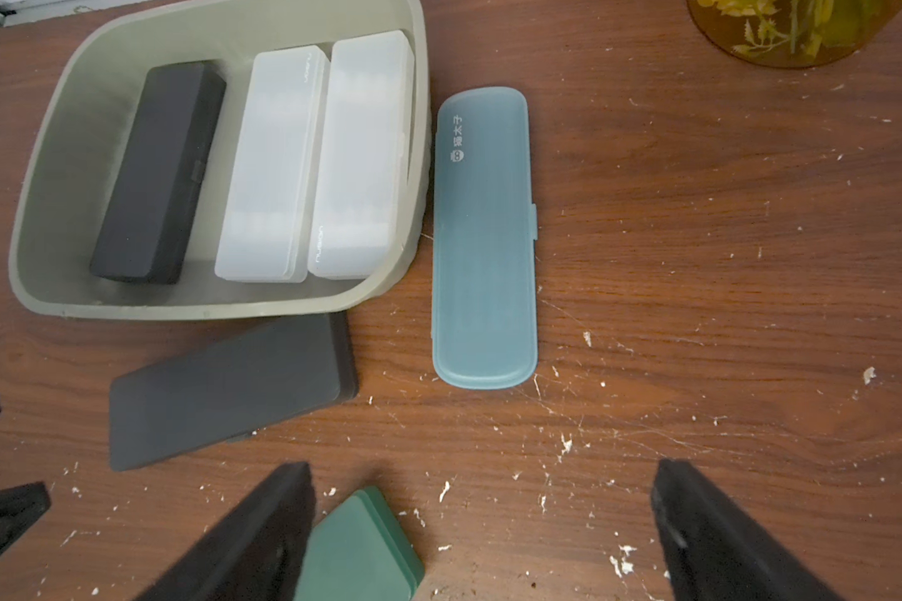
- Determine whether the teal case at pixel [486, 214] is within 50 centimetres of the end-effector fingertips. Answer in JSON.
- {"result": true}
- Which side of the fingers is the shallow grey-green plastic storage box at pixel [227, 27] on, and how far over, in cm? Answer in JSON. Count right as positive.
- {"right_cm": -21.4}
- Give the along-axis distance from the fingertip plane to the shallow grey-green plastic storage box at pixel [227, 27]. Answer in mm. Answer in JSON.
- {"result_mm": 360}
